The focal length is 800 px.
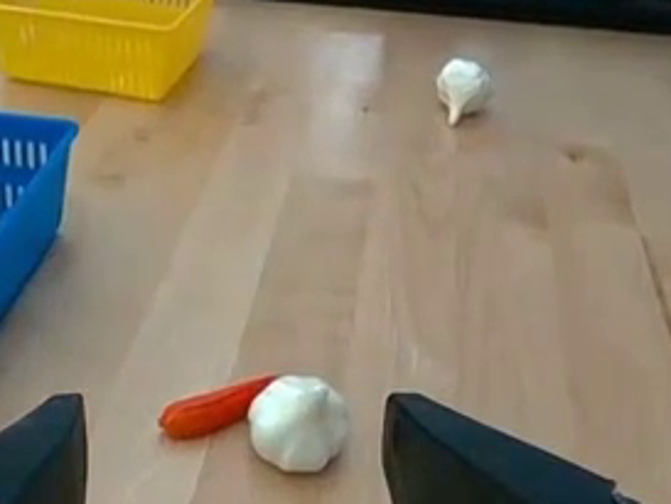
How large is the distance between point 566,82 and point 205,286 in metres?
0.346

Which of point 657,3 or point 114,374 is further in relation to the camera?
point 657,3

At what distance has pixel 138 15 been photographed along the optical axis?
604mm

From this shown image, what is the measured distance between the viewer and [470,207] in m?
0.468

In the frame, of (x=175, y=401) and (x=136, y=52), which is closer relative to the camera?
(x=175, y=401)

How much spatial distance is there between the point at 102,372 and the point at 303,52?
0.363 m

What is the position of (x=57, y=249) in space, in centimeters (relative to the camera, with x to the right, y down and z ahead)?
(-14.3, -0.2, 39.5)

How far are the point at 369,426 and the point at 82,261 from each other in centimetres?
16.8

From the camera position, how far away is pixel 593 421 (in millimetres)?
346

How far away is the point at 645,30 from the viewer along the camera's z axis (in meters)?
0.705

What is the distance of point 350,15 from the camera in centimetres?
69.0

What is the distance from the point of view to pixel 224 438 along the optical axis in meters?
0.310

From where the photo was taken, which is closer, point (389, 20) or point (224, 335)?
point (224, 335)

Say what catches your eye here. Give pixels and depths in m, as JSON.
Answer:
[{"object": "red pepper", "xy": [215, 409], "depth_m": 0.310}]

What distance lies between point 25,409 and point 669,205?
36.8cm

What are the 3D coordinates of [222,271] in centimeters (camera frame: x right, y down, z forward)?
(-5.7, 1.0, 39.7)

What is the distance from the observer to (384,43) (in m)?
0.651

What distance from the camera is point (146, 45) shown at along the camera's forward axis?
50.8 centimetres
